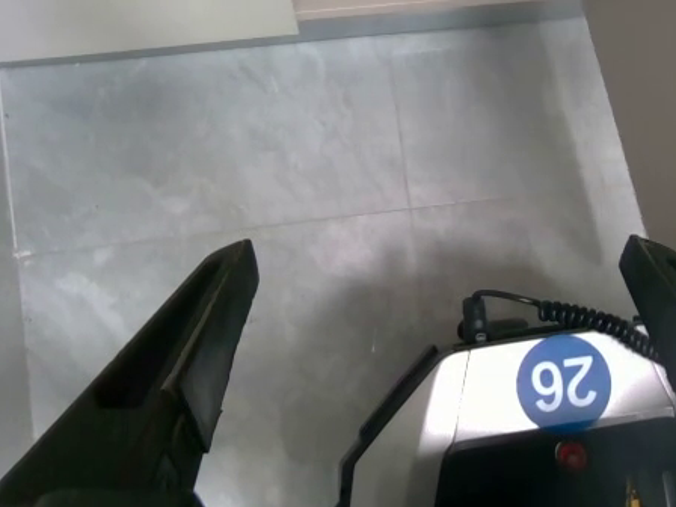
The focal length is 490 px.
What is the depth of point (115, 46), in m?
0.581
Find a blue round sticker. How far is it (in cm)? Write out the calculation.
Position in the image: (563, 371)
Opposite edges: (563, 335), (563, 430)
Apparent size = 430 − 335 = 95 px
Real size ≈ 9.1 cm
Depth = focal length × real size / apparent size = 490 × 9.1 / 95 = 46.9 cm
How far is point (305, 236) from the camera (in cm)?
72.0
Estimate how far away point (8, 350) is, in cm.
64.8
